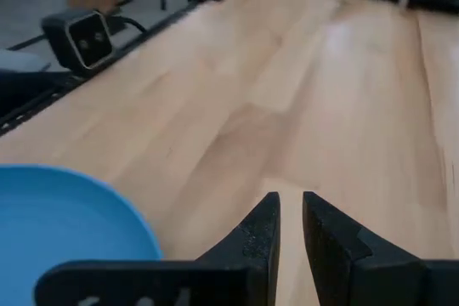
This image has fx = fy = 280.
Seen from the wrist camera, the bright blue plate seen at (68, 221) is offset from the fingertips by 126 mm to the left.
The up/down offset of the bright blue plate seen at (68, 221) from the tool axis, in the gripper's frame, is 35 mm down.
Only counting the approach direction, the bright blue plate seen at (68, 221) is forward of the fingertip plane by 38 mm.
